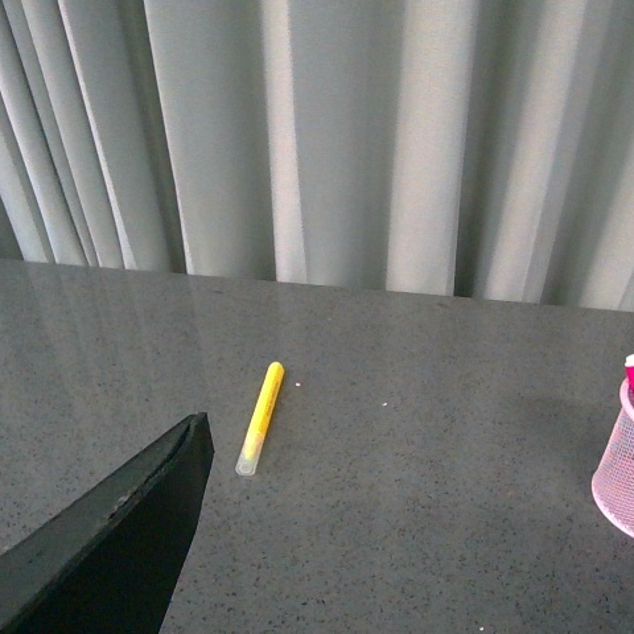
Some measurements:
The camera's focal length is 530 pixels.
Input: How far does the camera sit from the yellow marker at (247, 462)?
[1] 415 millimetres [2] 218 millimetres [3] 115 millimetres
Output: 1
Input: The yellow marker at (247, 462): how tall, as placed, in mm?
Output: 16 millimetres
